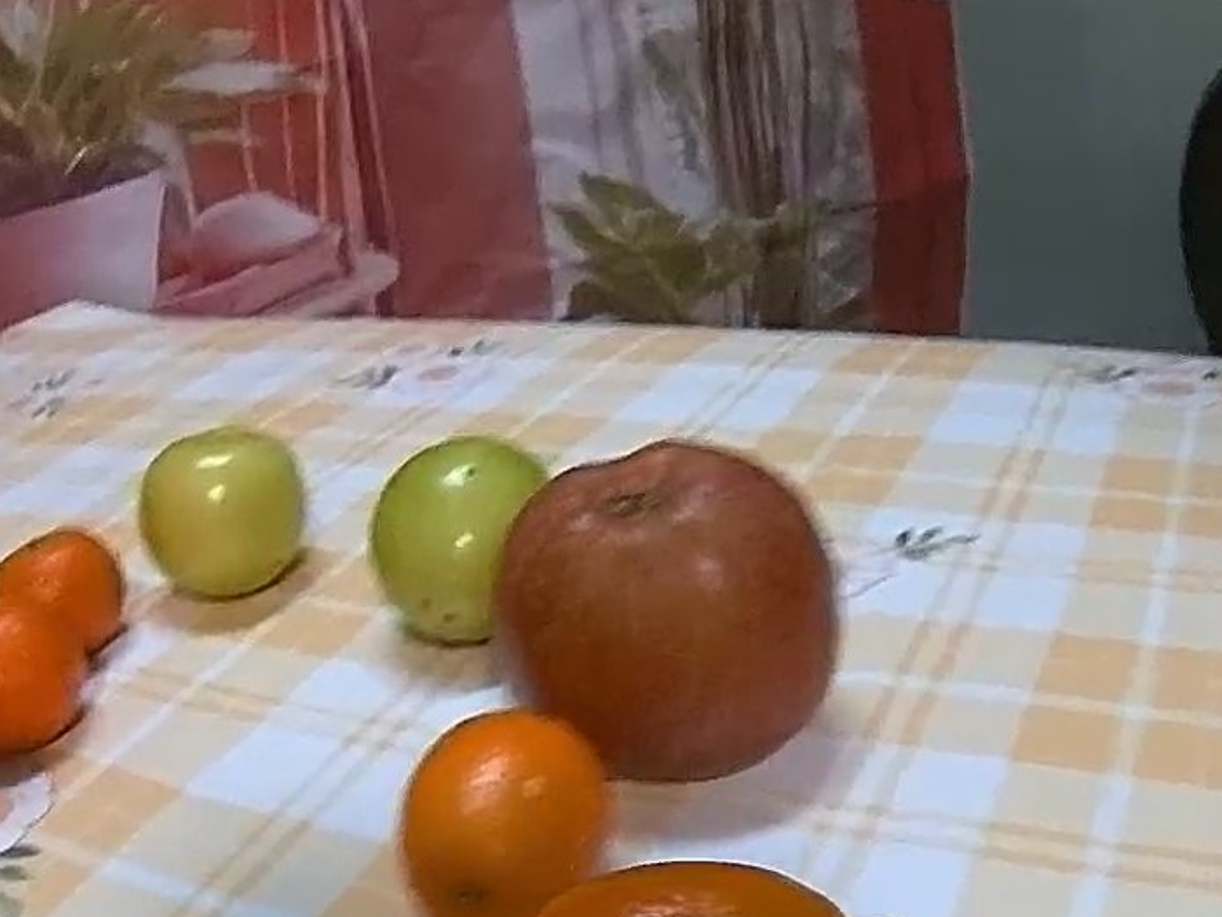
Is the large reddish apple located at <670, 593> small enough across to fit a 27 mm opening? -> Nope.
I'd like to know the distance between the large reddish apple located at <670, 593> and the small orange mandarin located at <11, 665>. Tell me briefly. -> roughly 159 mm
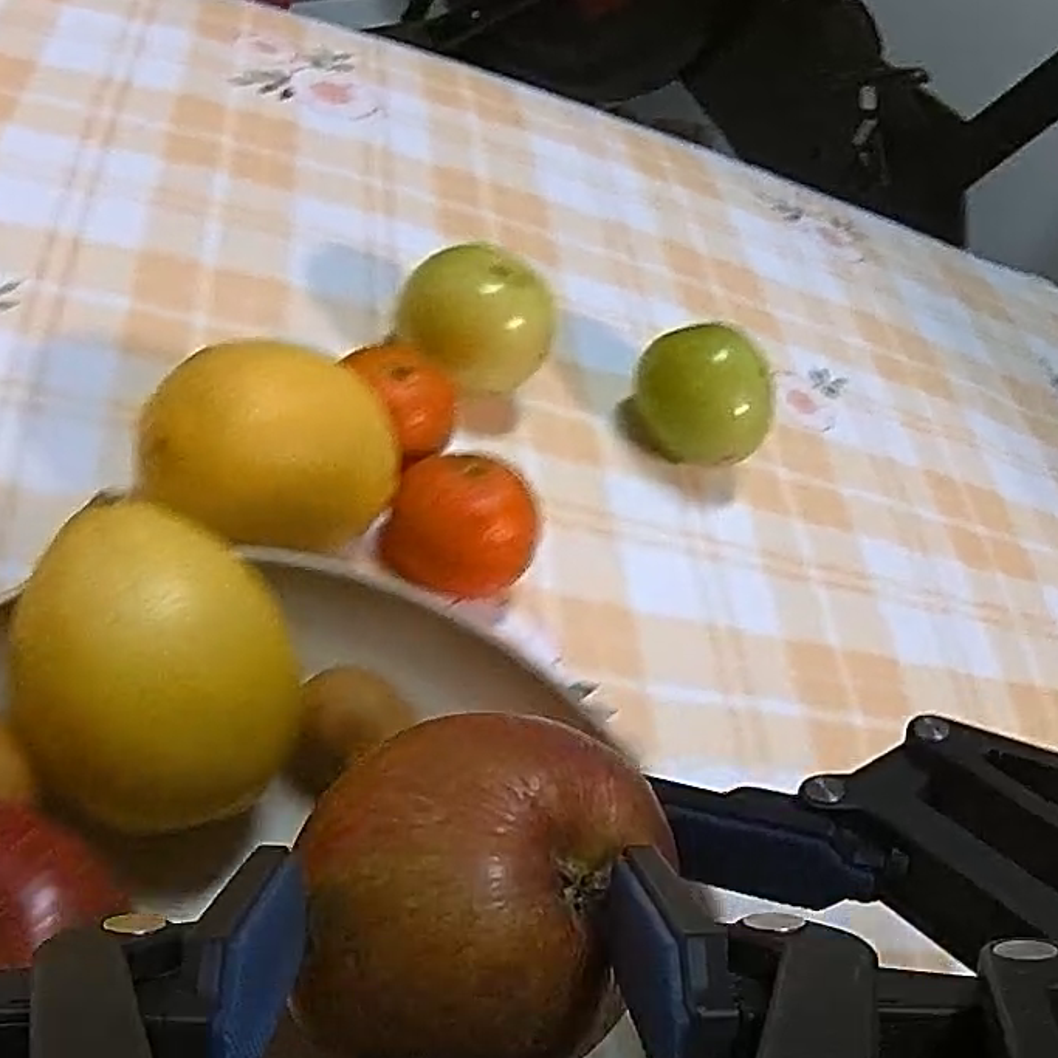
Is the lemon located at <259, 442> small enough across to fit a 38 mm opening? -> Nope.
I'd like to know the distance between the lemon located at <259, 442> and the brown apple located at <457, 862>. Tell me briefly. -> roughly 125 mm
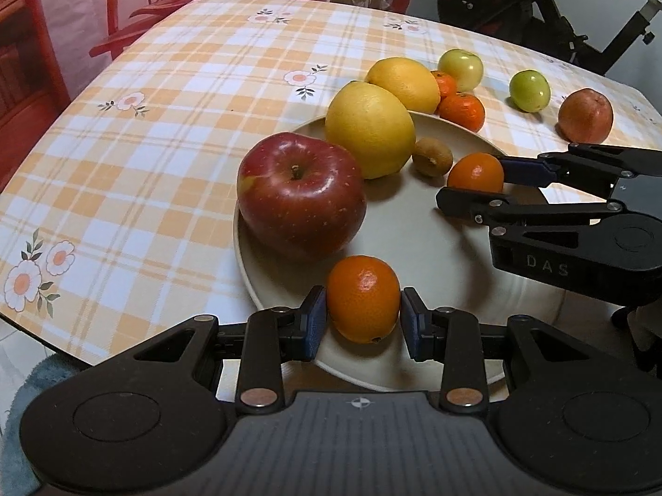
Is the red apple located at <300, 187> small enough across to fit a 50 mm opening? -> Nope.
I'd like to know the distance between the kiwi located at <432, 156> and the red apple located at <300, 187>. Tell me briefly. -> roughly 110 mm
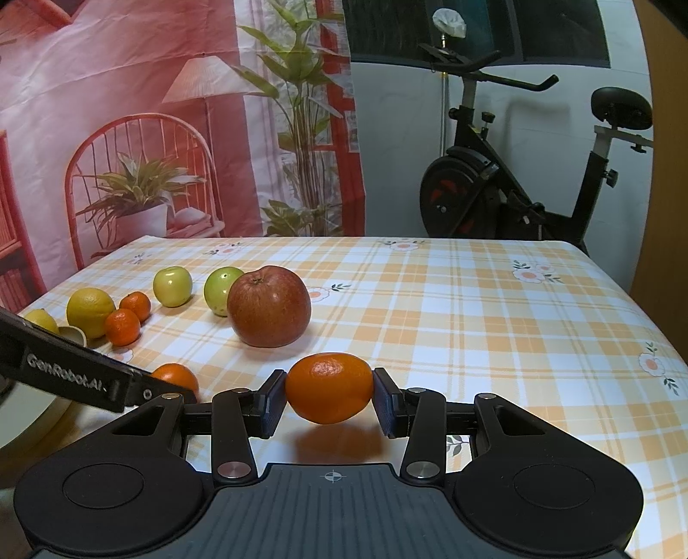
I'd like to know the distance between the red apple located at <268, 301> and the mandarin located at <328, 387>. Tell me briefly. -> roughly 114 mm
